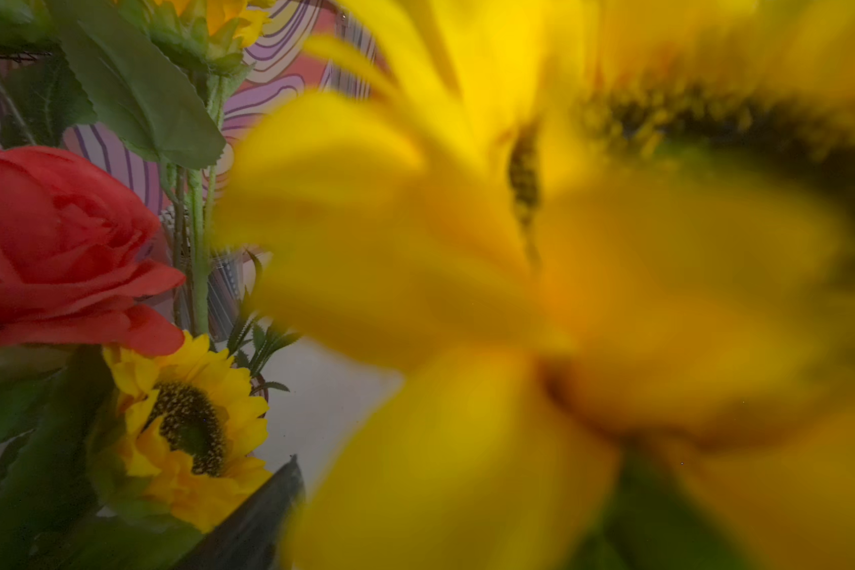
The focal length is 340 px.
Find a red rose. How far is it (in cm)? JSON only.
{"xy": [61, 243], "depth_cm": 10.9}
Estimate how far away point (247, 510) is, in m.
0.075
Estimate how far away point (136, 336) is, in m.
0.130
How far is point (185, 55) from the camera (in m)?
0.178
